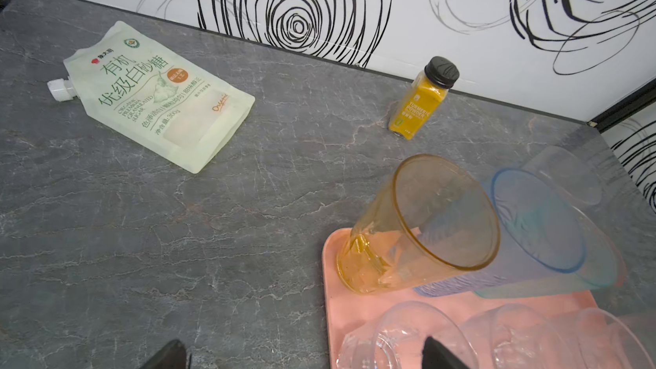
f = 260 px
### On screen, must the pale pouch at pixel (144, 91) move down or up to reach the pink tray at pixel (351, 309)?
down

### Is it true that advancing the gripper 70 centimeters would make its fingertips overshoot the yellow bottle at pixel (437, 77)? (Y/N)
Y

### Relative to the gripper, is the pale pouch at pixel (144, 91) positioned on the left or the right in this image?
left

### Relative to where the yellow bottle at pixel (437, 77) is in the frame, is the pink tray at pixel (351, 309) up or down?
down

